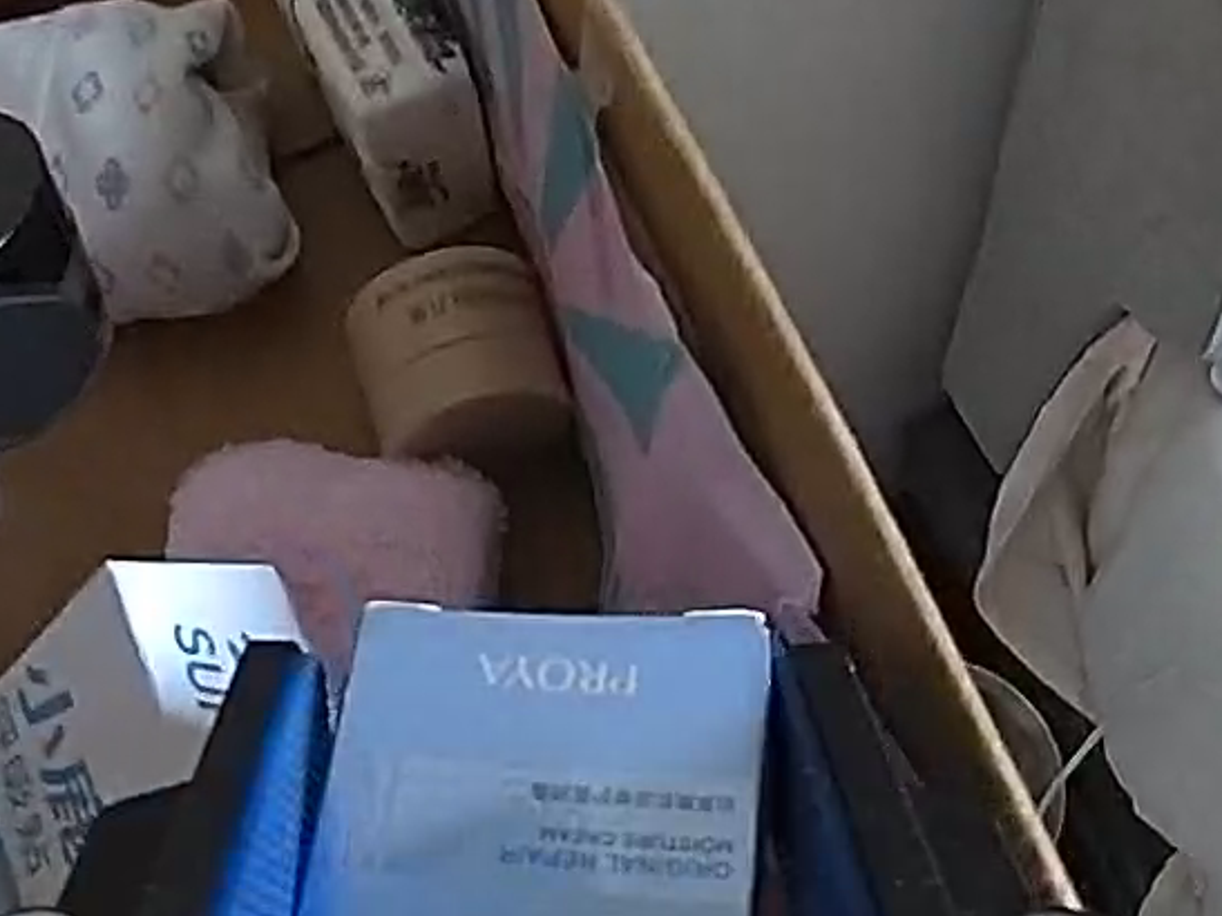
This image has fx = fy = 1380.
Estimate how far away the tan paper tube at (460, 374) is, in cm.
22.6
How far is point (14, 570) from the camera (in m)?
0.233
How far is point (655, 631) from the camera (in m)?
0.117
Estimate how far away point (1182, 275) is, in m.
0.420
